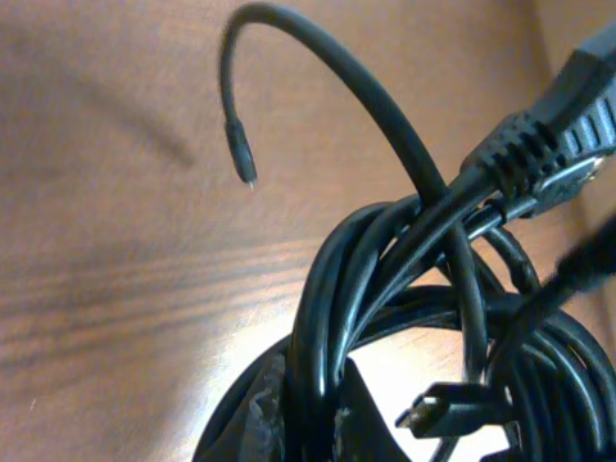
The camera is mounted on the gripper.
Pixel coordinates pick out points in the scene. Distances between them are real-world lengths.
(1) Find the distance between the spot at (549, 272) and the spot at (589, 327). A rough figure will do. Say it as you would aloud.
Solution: sixteen centimetres
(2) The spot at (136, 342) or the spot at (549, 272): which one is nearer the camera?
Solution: the spot at (136, 342)
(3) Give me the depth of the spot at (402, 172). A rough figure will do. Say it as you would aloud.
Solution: thirty-nine centimetres
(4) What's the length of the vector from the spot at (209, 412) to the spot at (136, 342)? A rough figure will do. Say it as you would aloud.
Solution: six centimetres
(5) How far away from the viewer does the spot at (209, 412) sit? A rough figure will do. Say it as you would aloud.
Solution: twenty-four centimetres
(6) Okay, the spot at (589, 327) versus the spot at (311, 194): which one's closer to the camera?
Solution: the spot at (311, 194)
